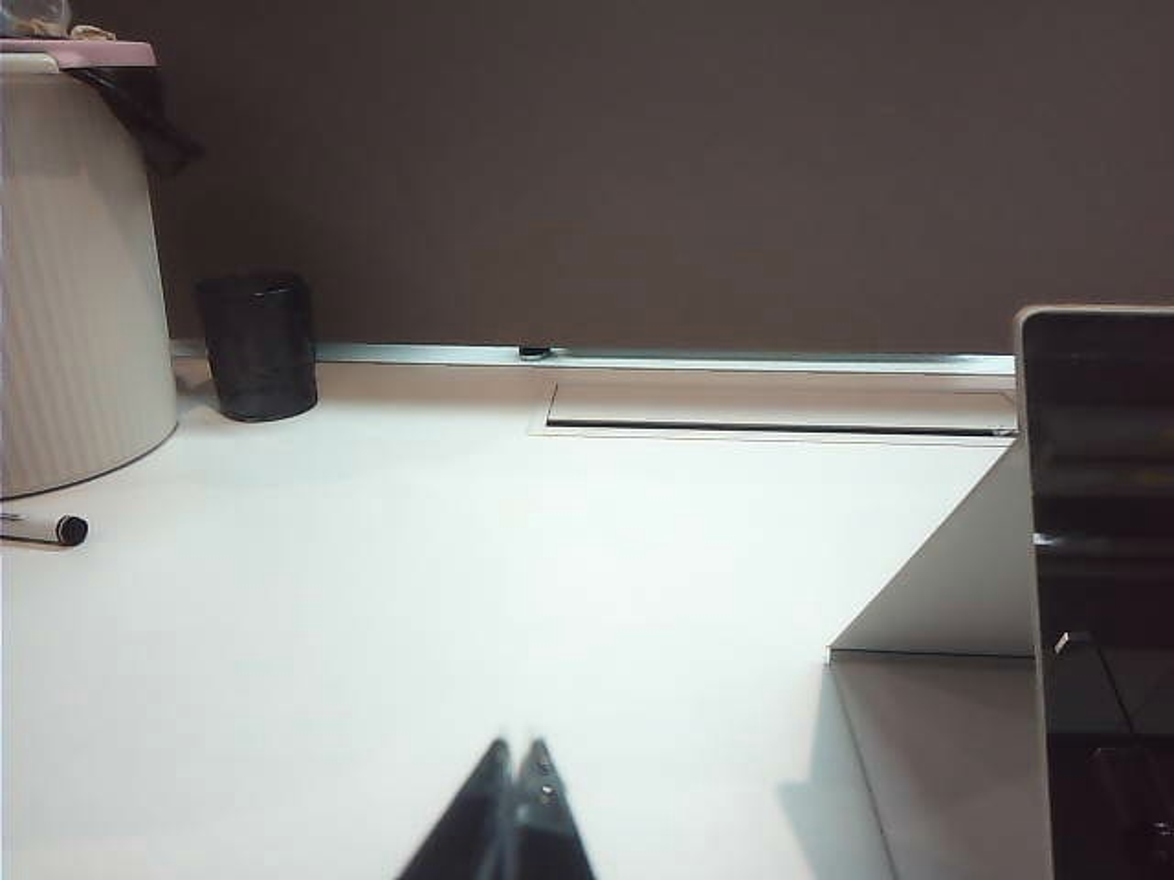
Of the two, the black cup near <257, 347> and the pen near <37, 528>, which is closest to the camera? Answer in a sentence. In this photo, of the black cup near <257, 347> and the pen near <37, 528>, the one closer to the camera is the pen.
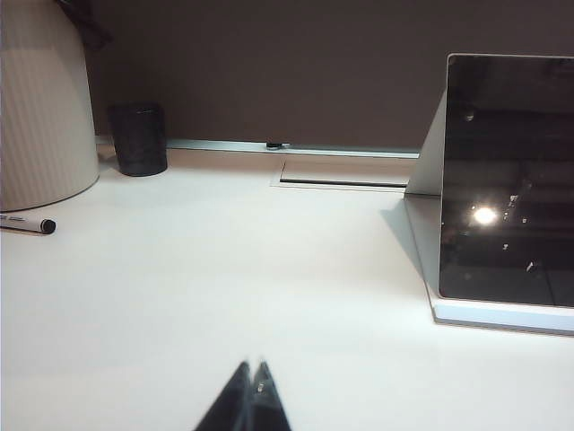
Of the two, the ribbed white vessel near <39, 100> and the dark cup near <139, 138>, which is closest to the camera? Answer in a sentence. In this photo, of the ribbed white vessel near <39, 100> and the dark cup near <139, 138>, the one closer to the camera is the ribbed white vessel.
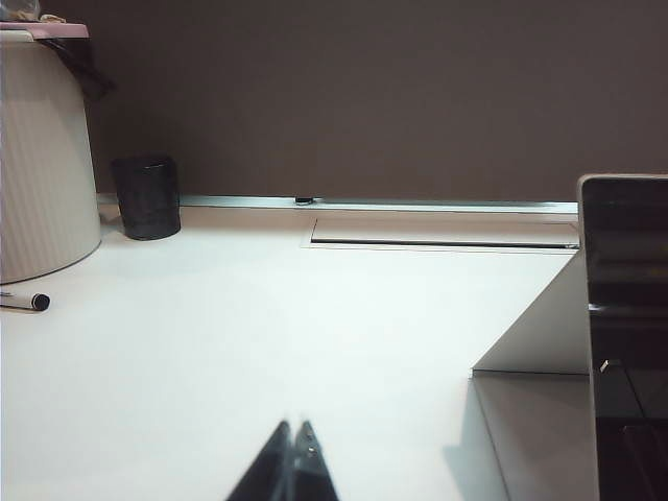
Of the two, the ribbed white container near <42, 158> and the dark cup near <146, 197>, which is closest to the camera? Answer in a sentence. In this photo, of the ribbed white container near <42, 158> and the dark cup near <146, 197>, the one closer to the camera is the ribbed white container.
